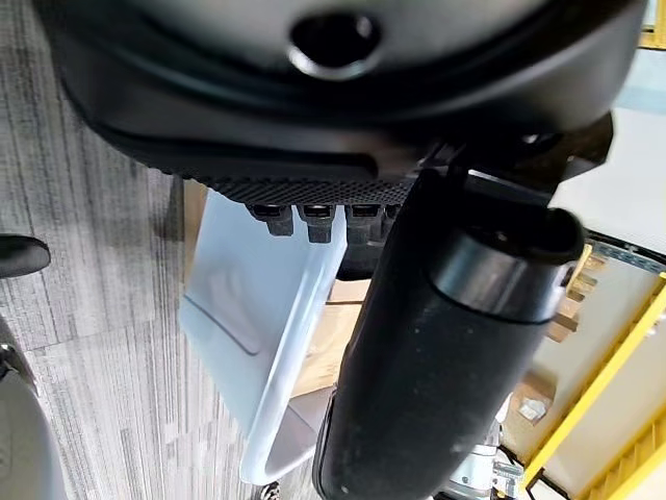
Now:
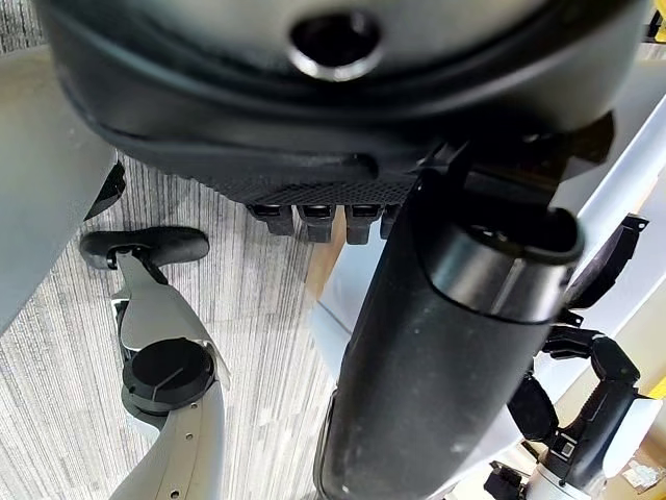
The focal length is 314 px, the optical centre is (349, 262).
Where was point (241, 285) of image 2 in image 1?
[105, 294]
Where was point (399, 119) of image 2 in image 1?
on the gripper
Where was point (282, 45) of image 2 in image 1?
on the gripper
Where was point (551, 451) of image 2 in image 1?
hidden
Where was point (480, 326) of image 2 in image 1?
on the gripper
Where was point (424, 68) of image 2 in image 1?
on the gripper
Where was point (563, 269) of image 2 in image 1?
on the gripper
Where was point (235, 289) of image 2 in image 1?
[97, 299]
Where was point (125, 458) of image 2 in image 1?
out of view
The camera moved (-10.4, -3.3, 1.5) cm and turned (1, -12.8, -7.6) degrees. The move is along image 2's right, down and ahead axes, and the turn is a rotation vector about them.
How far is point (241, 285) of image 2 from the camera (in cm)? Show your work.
Match in image 1: (105, 294)
Lens distortion: small
With the camera's turn undone = (105, 294) rotated by (-1, 12.8, 7.6) degrees = (200, 271)
Disparity in x = 200 - 241 = -41 px
Pixels from centre = 200 - 349 = -149 px
Depth = (focal length * move right - pixels from centre * move ahead) / disparity = (314 * (-10.4) - (-149) * 1.5) / (-41) = (-3265.6 - (-223.5)) / (-41) = -3042.1 / (-41) = 74.2 cm
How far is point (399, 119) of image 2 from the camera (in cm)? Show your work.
Match in image 1: it moves with the camera, so can't triangulate
Depth by eye ≈ 4.8 cm
